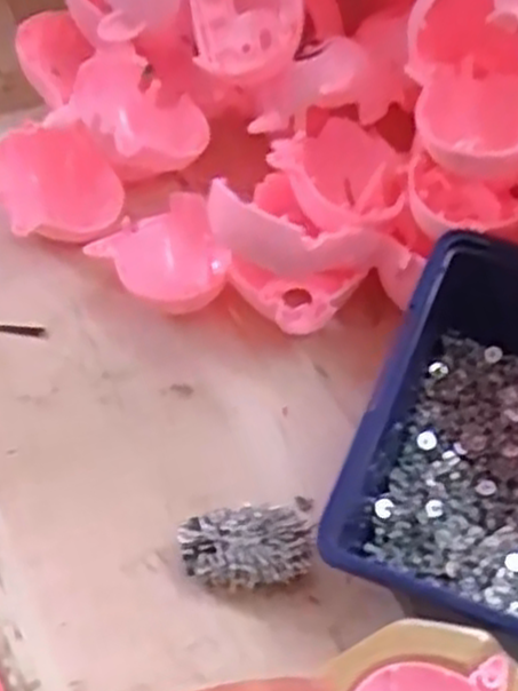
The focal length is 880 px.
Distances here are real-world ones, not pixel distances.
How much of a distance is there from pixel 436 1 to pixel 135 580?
27.6 centimetres

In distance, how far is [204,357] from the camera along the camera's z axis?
45.4cm

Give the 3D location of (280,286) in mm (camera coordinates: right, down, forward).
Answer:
(11, -29, 461)

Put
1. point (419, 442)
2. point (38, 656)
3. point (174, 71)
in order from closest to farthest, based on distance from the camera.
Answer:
1. point (38, 656)
2. point (419, 442)
3. point (174, 71)

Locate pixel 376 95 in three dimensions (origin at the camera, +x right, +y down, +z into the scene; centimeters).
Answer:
(5.8, -12.0, 45.4)

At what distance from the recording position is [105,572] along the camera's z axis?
1.244ft

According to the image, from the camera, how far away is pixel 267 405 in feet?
1.416

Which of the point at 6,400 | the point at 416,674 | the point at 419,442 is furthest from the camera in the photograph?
the point at 6,400

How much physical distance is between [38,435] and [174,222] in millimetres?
137

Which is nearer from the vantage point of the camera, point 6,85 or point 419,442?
point 419,442

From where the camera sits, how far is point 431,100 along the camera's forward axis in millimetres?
396

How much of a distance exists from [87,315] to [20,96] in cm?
17.7

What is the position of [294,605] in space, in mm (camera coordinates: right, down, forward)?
(15, 113, 372)

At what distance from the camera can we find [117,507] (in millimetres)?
399

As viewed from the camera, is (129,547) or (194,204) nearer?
(129,547)

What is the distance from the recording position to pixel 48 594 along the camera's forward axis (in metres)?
0.373

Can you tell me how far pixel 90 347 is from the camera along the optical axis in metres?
0.451

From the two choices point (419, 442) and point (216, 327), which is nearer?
point (419, 442)

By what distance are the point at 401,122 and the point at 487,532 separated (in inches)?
8.65

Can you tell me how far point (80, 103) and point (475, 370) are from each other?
23.3 cm

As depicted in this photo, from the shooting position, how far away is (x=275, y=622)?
14.47 inches

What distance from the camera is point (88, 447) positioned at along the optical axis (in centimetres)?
42.1

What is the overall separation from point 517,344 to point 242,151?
0.216 metres
